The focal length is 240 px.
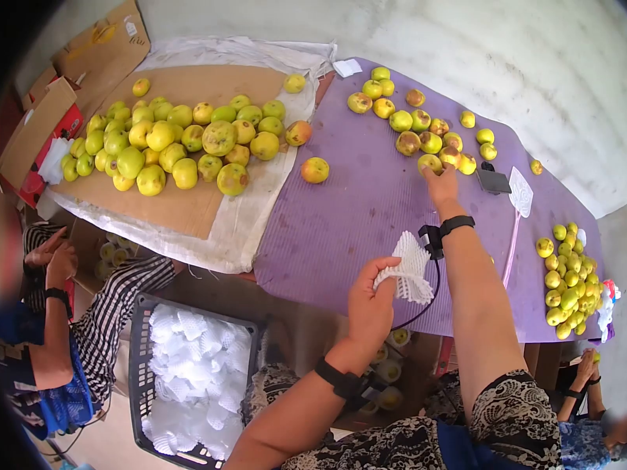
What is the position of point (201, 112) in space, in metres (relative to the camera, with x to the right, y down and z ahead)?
(-0.283, -0.297, 0.489)

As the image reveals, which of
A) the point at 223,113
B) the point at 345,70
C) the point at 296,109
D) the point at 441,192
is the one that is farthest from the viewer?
the point at 345,70

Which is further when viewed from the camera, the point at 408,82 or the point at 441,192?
the point at 408,82

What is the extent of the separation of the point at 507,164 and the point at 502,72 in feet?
1.145

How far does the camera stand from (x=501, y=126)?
2.272 ft

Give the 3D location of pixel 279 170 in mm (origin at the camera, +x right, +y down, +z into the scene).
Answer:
(-76, -140, 508)

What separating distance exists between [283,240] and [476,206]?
20.29 inches

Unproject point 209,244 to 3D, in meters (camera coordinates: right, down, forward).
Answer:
(-0.201, 0.017, 0.434)

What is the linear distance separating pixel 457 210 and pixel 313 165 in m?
0.293

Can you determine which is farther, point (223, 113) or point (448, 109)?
point (448, 109)

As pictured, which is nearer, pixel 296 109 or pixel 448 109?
pixel 296 109

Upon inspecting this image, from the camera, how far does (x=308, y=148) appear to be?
0.532 metres

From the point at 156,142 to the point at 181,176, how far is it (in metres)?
0.099

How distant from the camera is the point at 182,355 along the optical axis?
1.795 feet

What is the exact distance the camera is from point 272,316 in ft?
2.587

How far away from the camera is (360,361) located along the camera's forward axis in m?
0.271

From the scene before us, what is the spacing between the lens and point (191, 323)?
53.3cm

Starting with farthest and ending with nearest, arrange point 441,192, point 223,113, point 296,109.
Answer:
point 296,109 > point 223,113 > point 441,192

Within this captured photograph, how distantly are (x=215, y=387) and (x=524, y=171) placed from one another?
4.312ft

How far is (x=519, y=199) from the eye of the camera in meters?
0.586

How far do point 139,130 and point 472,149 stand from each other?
0.938 m

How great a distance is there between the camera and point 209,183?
1.544 feet

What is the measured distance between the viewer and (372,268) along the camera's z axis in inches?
12.62
